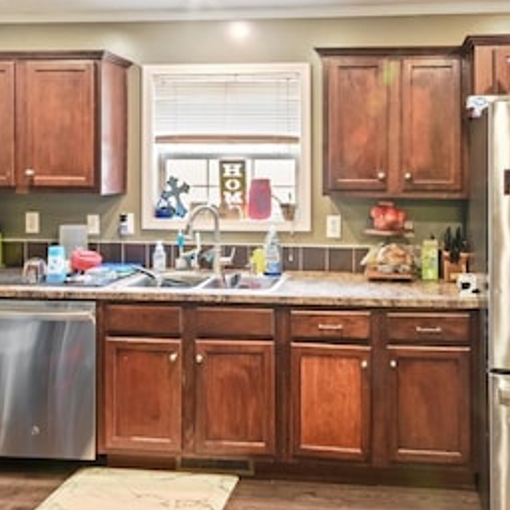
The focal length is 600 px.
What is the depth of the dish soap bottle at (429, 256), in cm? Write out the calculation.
Opposite edges: (429, 237), (429, 281)
Physical size ≈ 24.8 cm
Size in the image = 281 − 237 = 44 px
Depth = focal length × physical size ÷ size in the image = 600 × 24.8 ÷ 44 = 338.2 cm
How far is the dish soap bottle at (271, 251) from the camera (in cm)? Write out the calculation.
Opposite edges: (272, 226), (274, 276)
Physical size ≈ 29.3 cm
Size in the image = √((274 − 272)² + (276 − 226)²) = 50 px
Depth = focal length × physical size ÷ size in the image = 600 × 29.3 ÷ 50 = 351.6 cm
